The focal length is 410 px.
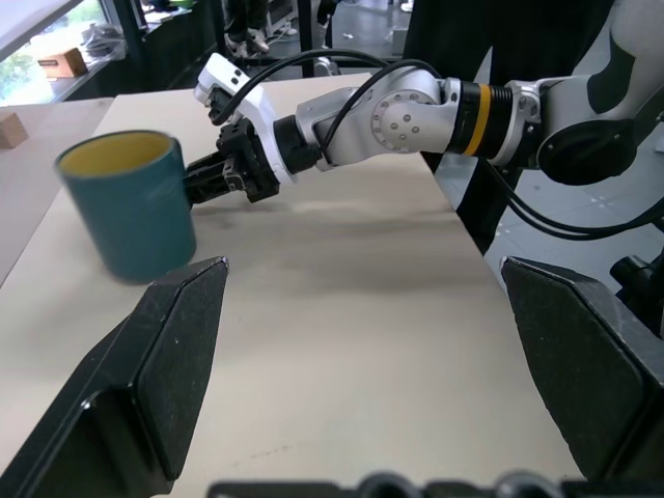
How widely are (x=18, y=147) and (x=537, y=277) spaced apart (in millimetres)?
636

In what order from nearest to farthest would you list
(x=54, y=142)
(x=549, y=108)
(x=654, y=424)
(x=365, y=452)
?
(x=654, y=424)
(x=365, y=452)
(x=549, y=108)
(x=54, y=142)

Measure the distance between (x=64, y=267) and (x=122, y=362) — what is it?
0.346 metres

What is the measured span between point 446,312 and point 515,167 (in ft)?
0.450

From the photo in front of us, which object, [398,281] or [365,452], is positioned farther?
[398,281]

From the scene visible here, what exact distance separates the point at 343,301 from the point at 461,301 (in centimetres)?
8.8

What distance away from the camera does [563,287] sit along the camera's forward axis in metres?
0.078

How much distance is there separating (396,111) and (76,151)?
0.811 ft

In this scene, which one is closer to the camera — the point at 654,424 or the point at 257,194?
the point at 654,424

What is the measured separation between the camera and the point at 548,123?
0.305m

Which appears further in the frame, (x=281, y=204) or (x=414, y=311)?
(x=281, y=204)

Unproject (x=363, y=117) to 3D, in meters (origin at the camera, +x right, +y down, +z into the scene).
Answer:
(0.025, -0.103, 0.318)

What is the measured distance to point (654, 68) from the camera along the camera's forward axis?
0.816ft

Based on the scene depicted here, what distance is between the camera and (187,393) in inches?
2.93

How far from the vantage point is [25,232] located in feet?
1.255

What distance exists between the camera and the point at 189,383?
0.248ft

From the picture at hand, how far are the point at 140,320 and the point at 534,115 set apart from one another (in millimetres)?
326

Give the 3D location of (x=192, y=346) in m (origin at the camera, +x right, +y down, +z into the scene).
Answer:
(-0.026, 0.018, 0.077)

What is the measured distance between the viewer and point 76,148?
1.027 ft

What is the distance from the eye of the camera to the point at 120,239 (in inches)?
11.65

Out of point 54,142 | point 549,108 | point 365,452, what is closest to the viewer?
point 365,452

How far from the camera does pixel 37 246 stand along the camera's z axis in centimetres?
36.6

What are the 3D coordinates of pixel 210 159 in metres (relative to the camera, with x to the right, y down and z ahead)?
(-0.103, -0.077, 0.348)
